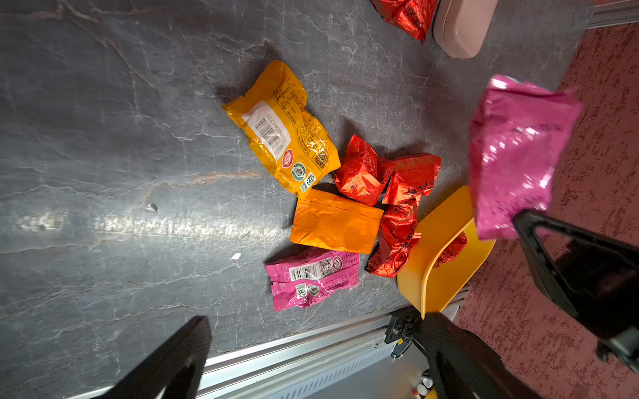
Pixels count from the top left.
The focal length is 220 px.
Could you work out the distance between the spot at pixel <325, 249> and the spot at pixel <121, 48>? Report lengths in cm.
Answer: 21.8 centimeters
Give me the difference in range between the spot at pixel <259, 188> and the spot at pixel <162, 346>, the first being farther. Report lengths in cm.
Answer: It's 12.9 centimeters deeper.
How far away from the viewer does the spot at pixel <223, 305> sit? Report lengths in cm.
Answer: Approximately 22.2 centimeters.
